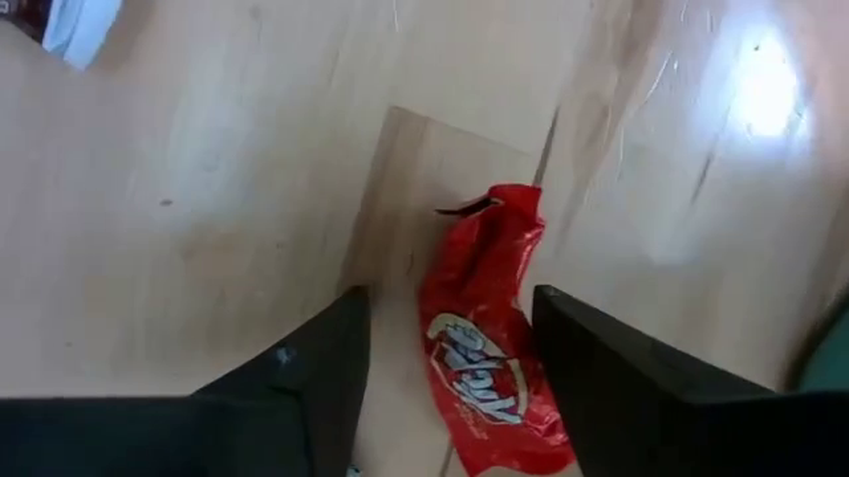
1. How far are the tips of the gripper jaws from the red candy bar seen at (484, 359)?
0.018 metres.
